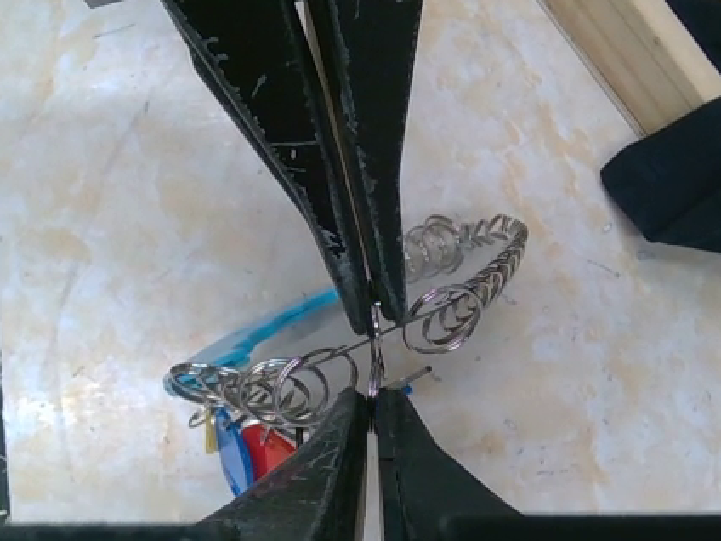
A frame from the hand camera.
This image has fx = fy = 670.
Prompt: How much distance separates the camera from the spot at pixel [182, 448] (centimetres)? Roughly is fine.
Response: about 29 centimetres

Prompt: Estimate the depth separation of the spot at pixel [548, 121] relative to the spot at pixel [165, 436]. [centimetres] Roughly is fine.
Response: about 6 centimetres

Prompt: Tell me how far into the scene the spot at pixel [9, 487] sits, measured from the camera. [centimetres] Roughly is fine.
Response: about 27 centimetres

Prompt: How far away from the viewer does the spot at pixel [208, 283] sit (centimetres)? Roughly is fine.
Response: about 30 centimetres

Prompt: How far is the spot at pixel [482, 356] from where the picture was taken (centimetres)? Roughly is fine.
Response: about 32 centimetres

